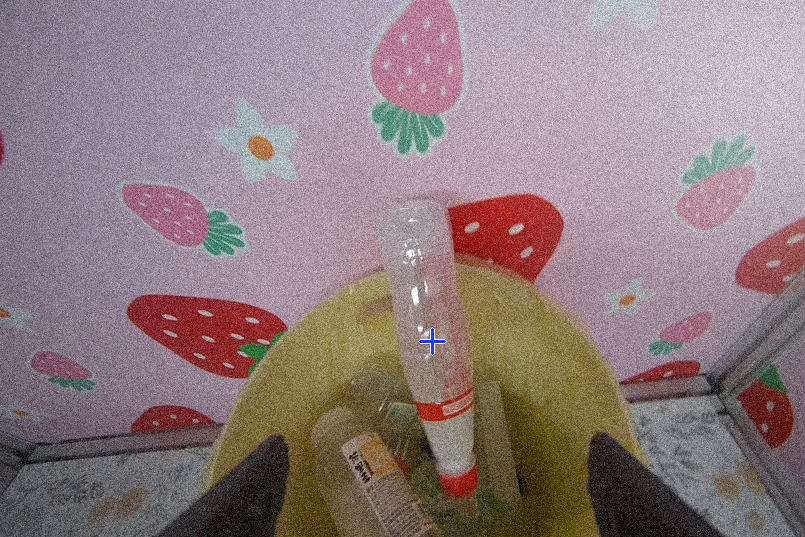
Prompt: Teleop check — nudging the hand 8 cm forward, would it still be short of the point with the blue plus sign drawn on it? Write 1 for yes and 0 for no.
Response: 1

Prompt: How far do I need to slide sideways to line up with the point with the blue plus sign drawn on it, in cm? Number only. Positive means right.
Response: -0.2

